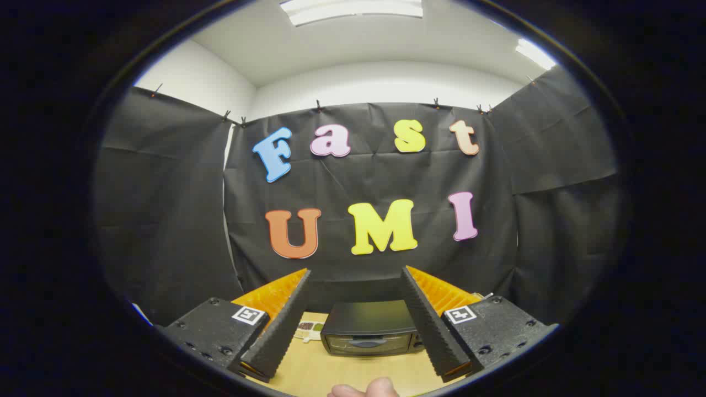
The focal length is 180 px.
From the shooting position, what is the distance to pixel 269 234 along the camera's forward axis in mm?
880

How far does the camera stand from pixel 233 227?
832 millimetres

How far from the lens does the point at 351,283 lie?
2.747 ft

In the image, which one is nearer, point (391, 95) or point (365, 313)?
point (365, 313)

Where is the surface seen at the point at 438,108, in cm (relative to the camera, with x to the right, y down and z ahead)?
(60.7, -79.6, 105.7)

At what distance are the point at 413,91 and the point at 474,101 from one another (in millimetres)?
641

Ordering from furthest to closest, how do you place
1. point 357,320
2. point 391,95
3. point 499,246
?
point 391,95
point 499,246
point 357,320

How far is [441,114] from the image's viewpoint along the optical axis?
3.445ft

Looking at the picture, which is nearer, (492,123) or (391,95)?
(492,123)

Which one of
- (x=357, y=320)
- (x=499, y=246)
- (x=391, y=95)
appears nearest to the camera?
(x=357, y=320)

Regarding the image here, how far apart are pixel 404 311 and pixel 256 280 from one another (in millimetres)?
817

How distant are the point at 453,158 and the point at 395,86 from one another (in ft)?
3.100

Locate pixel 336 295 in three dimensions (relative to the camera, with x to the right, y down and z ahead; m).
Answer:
(-0.117, 0.576, 0.817)

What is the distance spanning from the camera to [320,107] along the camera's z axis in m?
1.029

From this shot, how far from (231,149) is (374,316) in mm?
1341

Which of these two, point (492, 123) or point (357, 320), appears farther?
point (492, 123)

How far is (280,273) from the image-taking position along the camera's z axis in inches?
32.32

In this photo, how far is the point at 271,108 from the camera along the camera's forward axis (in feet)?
4.338

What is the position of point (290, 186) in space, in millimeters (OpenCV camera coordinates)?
(-376, -96, 935)

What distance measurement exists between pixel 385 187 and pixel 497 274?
3.356ft

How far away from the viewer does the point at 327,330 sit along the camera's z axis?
0.401m

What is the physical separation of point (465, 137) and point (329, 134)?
91.1 cm

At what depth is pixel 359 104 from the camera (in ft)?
3.368
